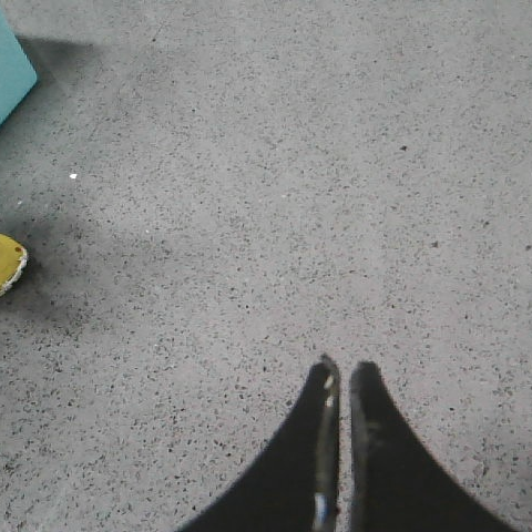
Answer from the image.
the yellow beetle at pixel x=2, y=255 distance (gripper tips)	35.4 cm
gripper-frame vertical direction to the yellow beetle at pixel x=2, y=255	down
